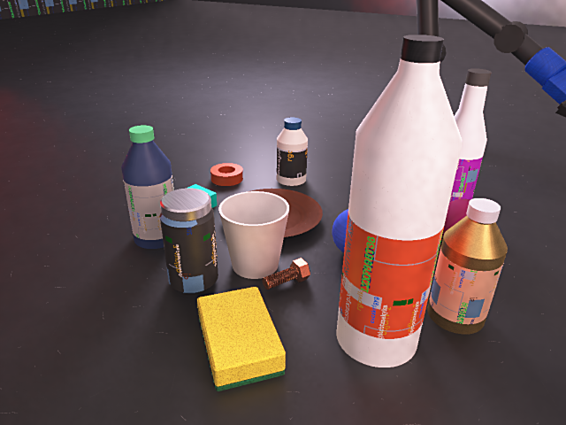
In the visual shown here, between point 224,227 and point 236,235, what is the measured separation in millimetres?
23

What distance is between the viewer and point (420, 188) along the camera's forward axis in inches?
14.33

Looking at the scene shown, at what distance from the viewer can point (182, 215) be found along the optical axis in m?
0.503

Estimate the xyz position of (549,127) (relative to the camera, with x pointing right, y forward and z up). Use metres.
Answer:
(0.656, 1.121, 0.208)

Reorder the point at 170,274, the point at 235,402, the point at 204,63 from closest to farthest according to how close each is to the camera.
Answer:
the point at 235,402 < the point at 170,274 < the point at 204,63

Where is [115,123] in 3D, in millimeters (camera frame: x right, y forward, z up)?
(-406, 1103, 215)

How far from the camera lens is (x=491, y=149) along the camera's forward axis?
0.993 meters

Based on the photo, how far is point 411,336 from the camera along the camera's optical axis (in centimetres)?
45.4

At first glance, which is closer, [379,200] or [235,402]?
[379,200]

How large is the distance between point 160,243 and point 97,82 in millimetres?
1000

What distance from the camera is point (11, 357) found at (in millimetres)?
470

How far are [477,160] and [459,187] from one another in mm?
45

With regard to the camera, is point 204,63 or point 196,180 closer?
point 196,180

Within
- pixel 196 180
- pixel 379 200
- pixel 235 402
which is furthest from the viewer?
pixel 196 180

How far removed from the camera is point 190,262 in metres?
0.532

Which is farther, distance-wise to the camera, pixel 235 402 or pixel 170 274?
pixel 170 274

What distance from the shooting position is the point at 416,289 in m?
0.421

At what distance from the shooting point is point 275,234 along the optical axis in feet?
1.819

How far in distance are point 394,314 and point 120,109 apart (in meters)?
1.007

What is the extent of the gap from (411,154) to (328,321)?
0.806 feet

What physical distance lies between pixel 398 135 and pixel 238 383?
27.4cm

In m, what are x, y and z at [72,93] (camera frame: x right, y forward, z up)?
(-0.614, 1.326, 0.346)

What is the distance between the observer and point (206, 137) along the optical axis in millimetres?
1029
